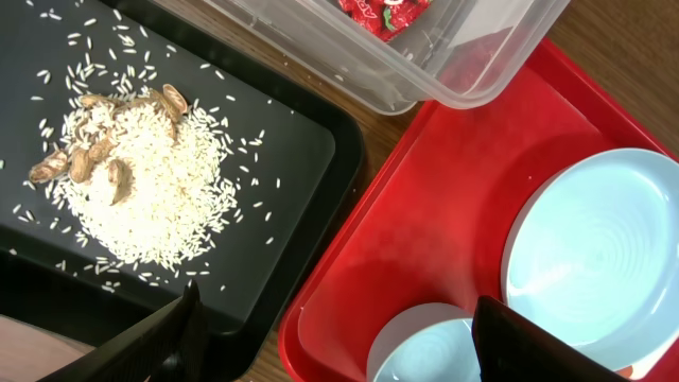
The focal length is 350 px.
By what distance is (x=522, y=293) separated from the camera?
276 millimetres

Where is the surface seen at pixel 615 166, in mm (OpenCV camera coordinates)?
(216, -21, 267)

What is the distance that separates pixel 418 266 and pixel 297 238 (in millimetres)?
96

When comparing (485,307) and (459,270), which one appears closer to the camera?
(485,307)

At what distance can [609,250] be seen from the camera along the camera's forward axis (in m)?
0.28

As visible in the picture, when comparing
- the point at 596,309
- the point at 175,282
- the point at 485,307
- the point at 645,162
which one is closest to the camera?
the point at 485,307

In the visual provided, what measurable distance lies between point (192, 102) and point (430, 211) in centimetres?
18.0

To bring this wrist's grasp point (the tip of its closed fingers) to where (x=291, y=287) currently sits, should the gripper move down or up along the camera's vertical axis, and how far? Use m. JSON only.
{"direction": "down", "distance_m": 0.024}

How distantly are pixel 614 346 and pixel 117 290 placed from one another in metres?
0.40

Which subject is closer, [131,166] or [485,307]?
[485,307]

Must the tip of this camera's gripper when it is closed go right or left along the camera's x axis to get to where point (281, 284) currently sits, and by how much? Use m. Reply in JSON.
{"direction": "left", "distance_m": 0.037}

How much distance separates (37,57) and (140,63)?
0.06 m

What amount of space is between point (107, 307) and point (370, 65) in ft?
0.76

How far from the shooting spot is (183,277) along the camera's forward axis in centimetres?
23.4

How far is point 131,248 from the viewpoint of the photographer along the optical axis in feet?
0.73

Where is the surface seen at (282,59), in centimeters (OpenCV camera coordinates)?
(-3.7, -8.6, 22.2)

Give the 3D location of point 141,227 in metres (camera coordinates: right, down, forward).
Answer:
(-0.128, 0.023, 0.220)

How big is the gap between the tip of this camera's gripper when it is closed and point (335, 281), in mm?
160

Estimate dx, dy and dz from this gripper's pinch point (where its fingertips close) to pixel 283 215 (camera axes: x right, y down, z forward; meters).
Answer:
(-0.038, -0.017, 0.144)

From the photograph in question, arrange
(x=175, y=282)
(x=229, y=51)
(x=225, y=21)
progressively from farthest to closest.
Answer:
(x=175, y=282)
(x=225, y=21)
(x=229, y=51)

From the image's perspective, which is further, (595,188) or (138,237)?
(595,188)

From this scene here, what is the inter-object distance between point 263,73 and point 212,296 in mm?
154

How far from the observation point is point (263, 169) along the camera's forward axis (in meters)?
0.23

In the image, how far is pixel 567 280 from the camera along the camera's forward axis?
0.930ft

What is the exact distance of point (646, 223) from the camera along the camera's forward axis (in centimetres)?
28.5

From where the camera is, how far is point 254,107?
0.733ft

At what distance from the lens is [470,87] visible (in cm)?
14.7
